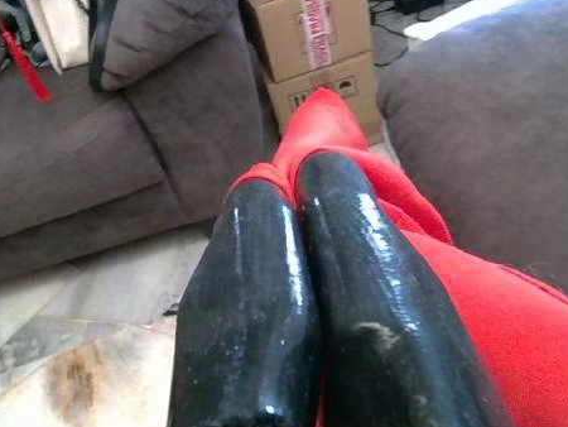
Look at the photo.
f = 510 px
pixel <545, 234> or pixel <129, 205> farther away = Pixel <129, 205>.
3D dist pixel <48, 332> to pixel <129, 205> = 33.3 cm.
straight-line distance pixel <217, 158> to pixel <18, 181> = 36.3 cm.
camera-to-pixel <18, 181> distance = 87.5 cm.
